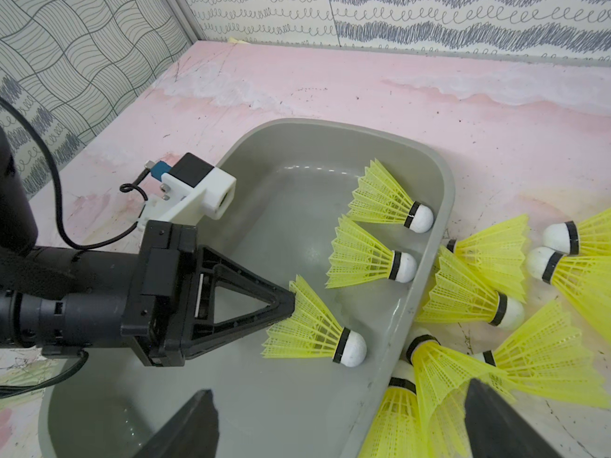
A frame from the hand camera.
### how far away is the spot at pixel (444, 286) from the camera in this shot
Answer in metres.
Around 0.217 meters.

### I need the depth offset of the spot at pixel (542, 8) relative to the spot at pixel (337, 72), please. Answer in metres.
Around -0.145 meters.

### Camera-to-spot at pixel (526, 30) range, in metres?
Around 0.381 meters.

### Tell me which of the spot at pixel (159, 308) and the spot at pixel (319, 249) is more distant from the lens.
The spot at pixel (319, 249).

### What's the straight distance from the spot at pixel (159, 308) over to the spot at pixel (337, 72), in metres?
Around 0.438 meters.

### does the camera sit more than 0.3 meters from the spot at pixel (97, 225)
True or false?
True.

